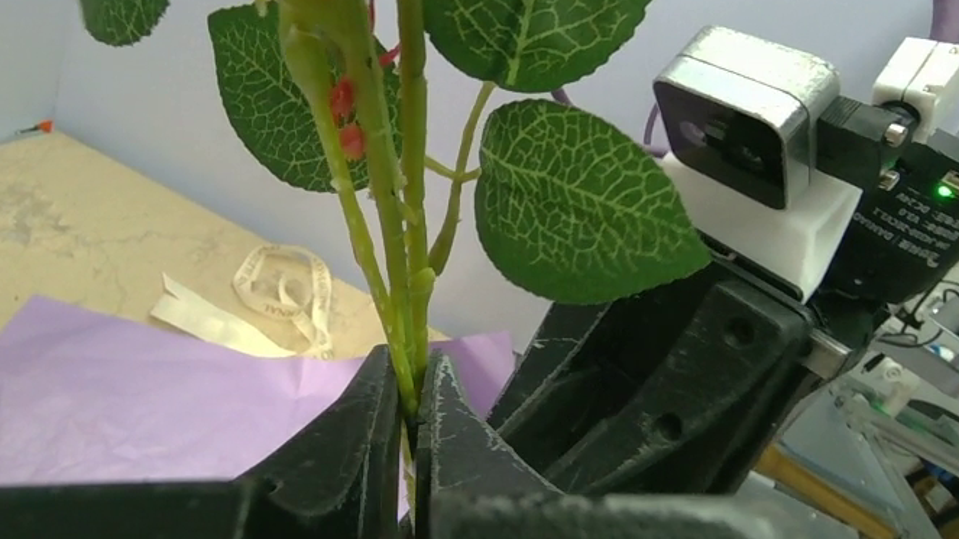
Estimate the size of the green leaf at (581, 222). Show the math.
True span ~ 3.6 cm
Opposite edges: (519, 102), (619, 296)
Span in pixels = sqrt((619 - 519)**2 + (296 - 102)**2) = 218 px
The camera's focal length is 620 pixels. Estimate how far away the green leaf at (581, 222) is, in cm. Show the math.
Depth = focal length * true span / span in pixels = 620 * 3.6 / 218 = 10.2 cm
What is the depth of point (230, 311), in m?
0.70
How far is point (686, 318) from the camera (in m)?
0.18
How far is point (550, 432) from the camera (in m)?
0.19
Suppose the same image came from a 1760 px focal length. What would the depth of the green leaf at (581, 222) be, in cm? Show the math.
Depth = focal length * true span / span in pixels = 1760 * 3.6 / 218 = 29.1 cm
